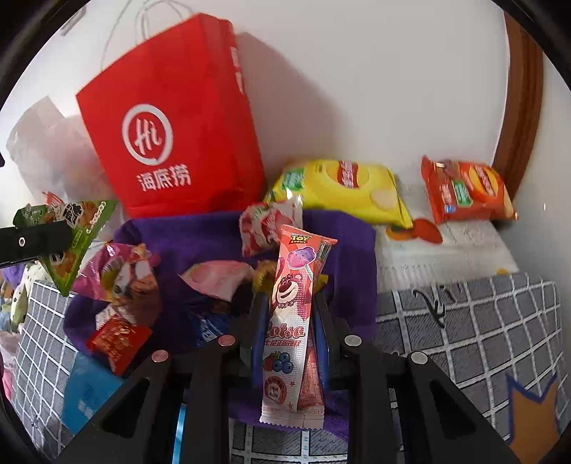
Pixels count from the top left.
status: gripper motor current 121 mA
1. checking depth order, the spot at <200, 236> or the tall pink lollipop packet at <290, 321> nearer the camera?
the tall pink lollipop packet
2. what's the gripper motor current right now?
the gripper motor current is 121 mA.
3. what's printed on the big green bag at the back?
the big bag is red, not green, with a white logo
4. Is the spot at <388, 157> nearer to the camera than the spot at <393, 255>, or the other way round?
the spot at <393, 255>
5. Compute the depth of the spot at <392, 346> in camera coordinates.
6.1 in
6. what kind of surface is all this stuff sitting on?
it's on a seat or couch-like surface with a dark grey patterned cover.
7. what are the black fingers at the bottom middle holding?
they're holding a tall pink and white packet with cartoon pictures on it.
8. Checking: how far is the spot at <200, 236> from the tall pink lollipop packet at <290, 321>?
8.4 in
